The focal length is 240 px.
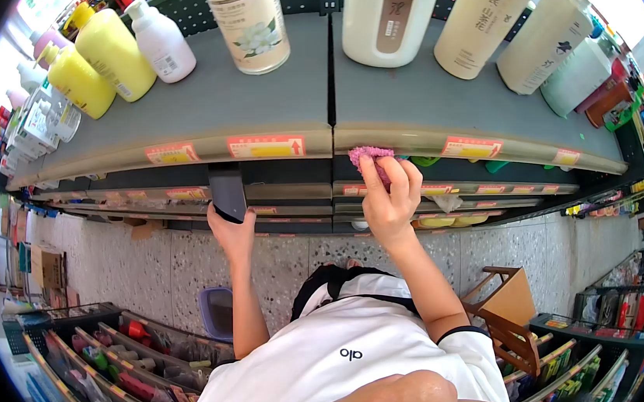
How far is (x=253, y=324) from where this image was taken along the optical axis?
15.98 inches

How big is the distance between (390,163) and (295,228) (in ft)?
3.449

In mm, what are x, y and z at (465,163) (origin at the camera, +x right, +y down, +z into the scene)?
(344, -88, 497)

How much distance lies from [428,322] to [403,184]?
0.881ft

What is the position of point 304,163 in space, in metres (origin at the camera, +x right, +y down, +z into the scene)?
(-0.036, -0.079, 0.497)

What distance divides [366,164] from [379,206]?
5.1 cm

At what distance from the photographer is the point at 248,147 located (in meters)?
0.271

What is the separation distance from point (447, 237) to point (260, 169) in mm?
1394

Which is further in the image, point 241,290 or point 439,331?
point 241,290

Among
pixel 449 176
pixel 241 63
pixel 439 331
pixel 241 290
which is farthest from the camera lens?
pixel 449 176

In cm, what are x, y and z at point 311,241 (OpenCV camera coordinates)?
(-6.6, 25.2, 146.2)

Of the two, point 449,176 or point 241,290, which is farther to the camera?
point 449,176

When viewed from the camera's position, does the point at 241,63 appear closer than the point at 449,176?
Yes

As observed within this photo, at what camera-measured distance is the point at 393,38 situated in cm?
22.0

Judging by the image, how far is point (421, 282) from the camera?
33.9cm

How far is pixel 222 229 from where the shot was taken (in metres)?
0.425

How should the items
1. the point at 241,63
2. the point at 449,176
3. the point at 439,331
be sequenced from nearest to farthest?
the point at 241,63
the point at 439,331
the point at 449,176

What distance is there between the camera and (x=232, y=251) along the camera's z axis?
42.2 cm

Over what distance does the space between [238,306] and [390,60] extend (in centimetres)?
48.1

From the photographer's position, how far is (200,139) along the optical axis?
0.269m

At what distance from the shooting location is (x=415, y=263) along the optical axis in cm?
33.6

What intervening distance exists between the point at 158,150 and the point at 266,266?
49.61 inches

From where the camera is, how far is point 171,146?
27.3 cm
